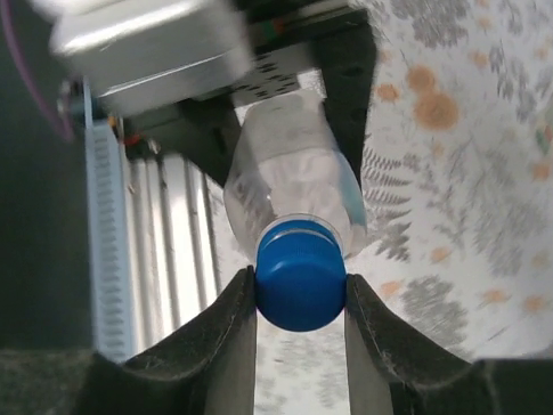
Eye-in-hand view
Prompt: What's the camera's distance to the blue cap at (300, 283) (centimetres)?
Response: approximately 13.5 cm

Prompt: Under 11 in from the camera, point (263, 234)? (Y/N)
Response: Y

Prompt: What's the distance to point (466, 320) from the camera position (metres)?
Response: approximately 0.401 m

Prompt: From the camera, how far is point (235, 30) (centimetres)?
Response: approximately 10.9 cm

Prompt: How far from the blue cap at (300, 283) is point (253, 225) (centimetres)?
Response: approximately 4.8 cm

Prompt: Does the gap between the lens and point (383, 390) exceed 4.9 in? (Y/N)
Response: N

